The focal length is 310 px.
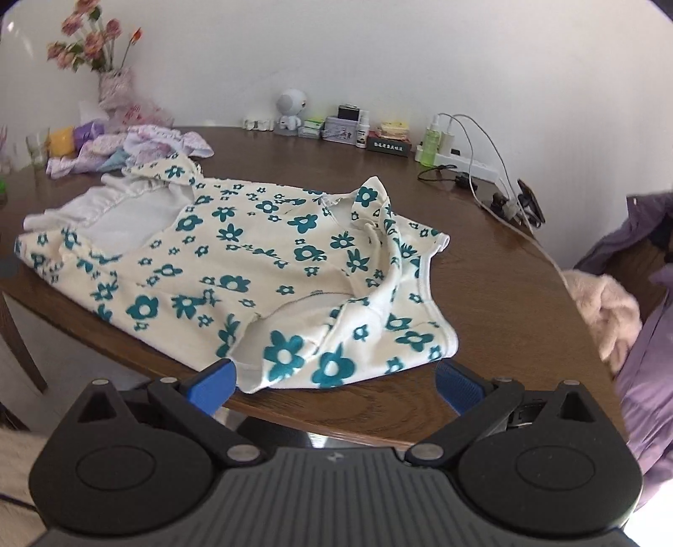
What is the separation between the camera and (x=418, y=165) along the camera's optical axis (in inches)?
26.43

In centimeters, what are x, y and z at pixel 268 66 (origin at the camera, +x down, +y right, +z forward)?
(-61.4, -19.4, 71.4)

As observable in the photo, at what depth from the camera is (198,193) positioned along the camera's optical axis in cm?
38.2

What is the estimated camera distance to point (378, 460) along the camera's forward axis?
0.054m

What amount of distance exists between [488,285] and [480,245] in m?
0.093

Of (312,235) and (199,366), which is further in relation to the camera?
(312,235)

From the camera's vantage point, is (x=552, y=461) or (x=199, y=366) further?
(x=199, y=366)

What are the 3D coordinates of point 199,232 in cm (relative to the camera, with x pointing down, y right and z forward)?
(-5.7, -15.0, 31.6)

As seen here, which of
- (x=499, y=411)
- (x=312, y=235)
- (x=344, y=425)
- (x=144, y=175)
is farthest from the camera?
(x=144, y=175)

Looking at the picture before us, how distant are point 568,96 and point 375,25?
55.8 cm

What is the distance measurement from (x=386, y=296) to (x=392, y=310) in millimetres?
40

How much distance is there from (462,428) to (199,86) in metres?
1.065

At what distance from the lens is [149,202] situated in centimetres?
36.9

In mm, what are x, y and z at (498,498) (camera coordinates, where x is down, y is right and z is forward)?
(36, 27, 39)

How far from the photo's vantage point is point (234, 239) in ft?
1.048

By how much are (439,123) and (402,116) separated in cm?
10.1

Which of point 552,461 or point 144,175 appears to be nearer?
point 552,461

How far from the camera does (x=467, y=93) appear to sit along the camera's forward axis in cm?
65.9

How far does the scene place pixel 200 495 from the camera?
0.040 meters

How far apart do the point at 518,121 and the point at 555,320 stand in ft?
2.166

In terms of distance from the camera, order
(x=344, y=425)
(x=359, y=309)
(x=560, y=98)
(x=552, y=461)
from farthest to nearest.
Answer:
(x=560, y=98) > (x=359, y=309) > (x=344, y=425) > (x=552, y=461)

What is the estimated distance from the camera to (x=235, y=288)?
10.26 inches

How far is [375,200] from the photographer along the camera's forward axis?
0.392m
